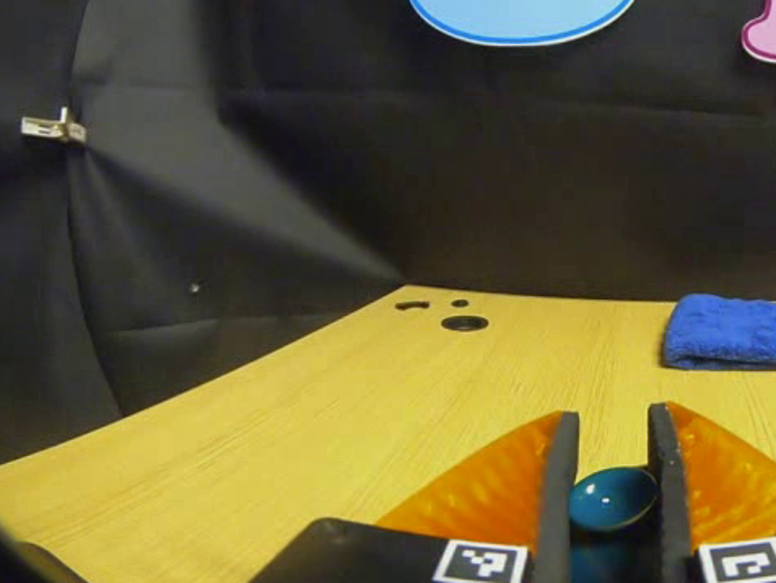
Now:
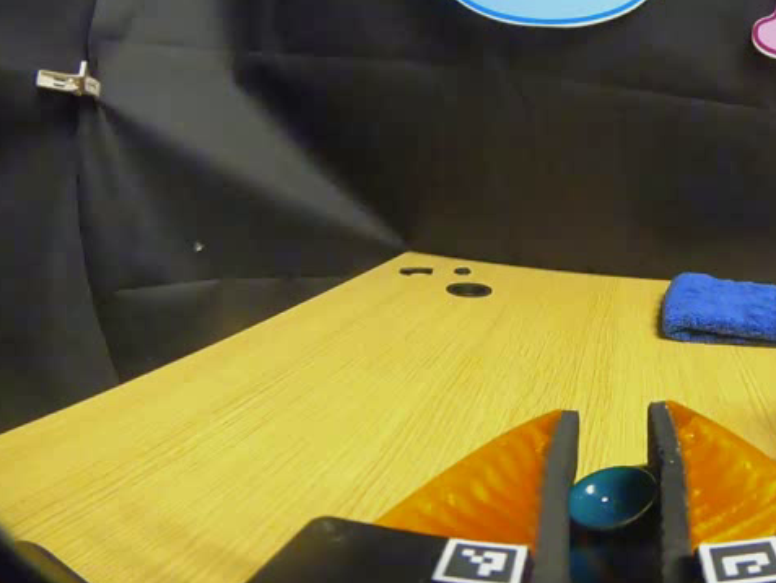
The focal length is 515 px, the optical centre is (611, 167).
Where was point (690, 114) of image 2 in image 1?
[684, 127]
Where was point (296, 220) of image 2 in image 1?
[291, 258]
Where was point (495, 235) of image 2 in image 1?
[492, 264]
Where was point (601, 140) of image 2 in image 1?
[592, 160]
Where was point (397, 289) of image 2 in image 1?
[394, 323]
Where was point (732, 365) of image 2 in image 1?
[739, 391]
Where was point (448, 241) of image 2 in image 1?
[445, 273]
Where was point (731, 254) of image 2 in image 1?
[739, 271]
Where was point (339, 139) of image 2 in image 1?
[326, 173]
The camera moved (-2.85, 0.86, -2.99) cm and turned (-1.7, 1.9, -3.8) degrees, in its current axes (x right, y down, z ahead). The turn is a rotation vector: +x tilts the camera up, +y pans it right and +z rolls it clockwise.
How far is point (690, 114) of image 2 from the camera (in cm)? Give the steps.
Match in image 1: (684, 127)
Lens distortion: too large to triangulate
Estimated depth ≈ 62.5 cm
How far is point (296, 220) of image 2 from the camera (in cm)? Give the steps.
Match in image 1: (291, 258)
Lens distortion: too large to triangulate
Estimated depth ≈ 61.5 cm
